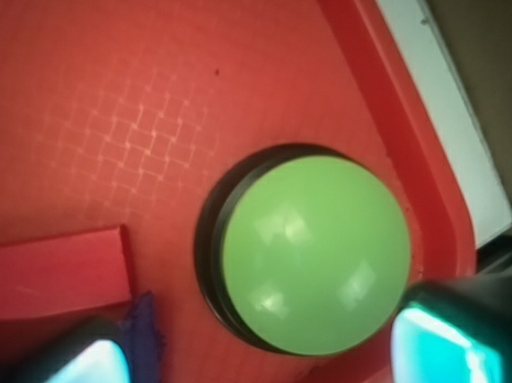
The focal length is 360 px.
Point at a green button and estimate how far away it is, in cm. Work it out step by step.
Pixel: (312, 254)
Edges: (315, 155), (315, 354)
Span in pixels = 354 - 155 = 199 px
Physical span ≈ 7.0 cm
Depth = focal length * physical span / span in pixels = 360 * 7.0 / 199 = 12.7 cm
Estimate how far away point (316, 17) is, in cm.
16.2
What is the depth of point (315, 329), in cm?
12.5
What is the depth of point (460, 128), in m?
0.181
